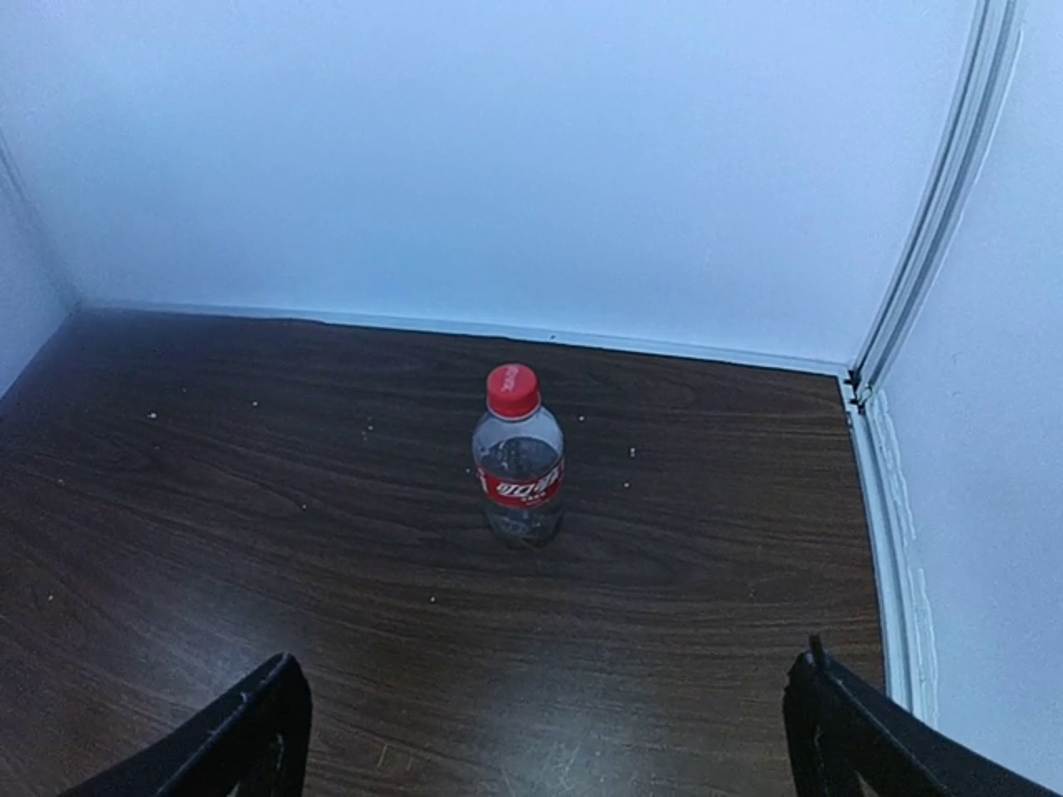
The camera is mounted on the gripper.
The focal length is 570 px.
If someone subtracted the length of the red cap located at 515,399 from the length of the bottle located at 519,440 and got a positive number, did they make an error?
no
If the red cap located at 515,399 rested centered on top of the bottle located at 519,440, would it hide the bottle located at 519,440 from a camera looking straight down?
no
